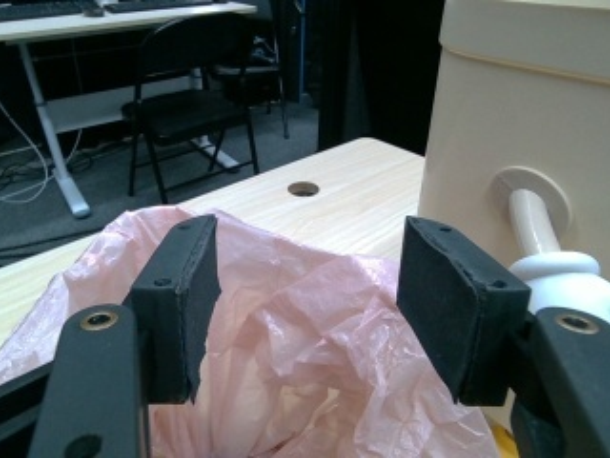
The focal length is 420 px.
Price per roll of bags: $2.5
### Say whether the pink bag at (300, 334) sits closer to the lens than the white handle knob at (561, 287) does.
No.

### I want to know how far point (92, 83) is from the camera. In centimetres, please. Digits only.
187.6

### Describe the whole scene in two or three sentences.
A black two-fingered gripper is held open over a crumpled, translucent pink bag beside a pale wood-look tabletop. A cream-coloured container with a protruding handle stands on the right. In the background, a black folding chair sits by a desk on a dark floor.

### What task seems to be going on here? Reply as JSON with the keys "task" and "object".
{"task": "reaching toward or handling a bag with an open gripper", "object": "pink plastic bag"}

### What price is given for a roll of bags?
$2.5 per roll

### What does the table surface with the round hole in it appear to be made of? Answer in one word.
Wood

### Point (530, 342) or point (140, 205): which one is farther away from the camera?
point (140, 205)

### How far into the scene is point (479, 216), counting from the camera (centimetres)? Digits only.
20.7

